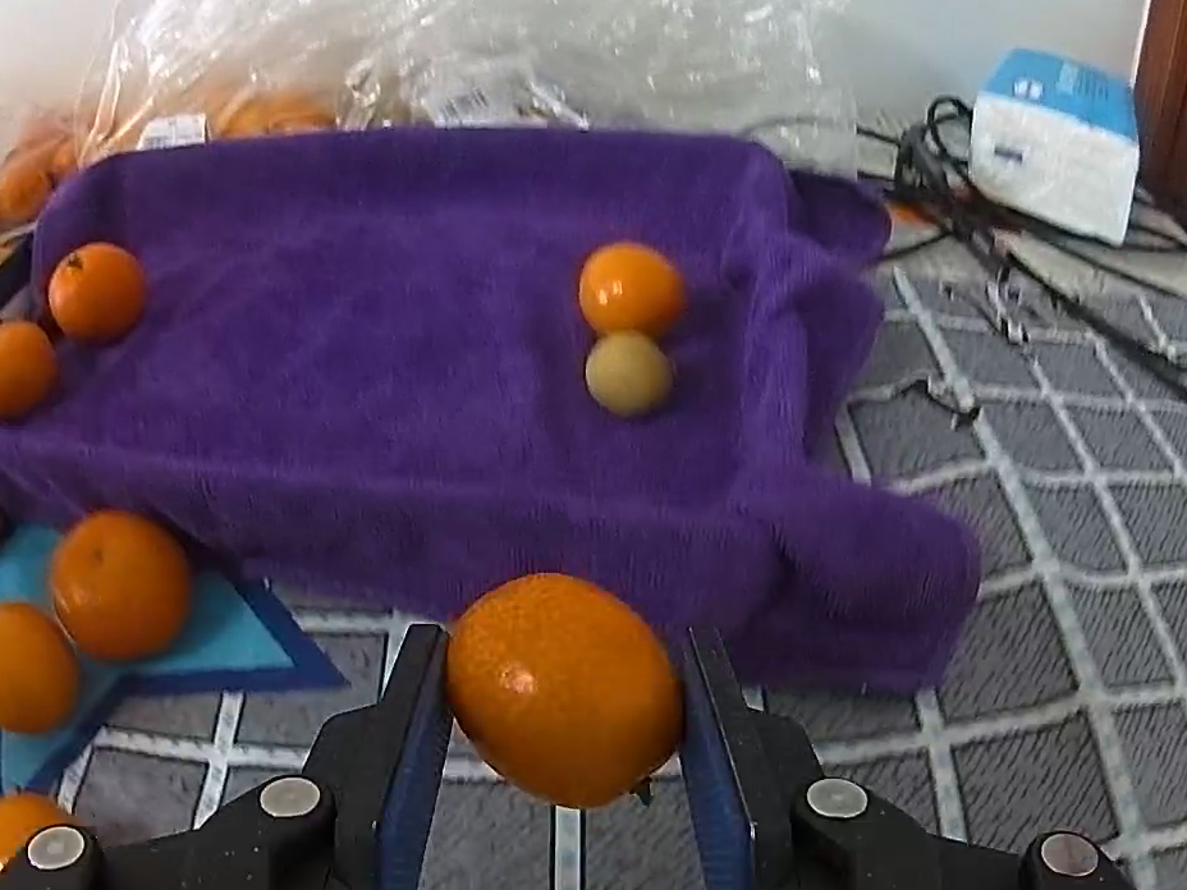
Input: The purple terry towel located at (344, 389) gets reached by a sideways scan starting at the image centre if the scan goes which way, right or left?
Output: left
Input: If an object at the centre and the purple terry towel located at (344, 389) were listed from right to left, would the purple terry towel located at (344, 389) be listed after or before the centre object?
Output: after
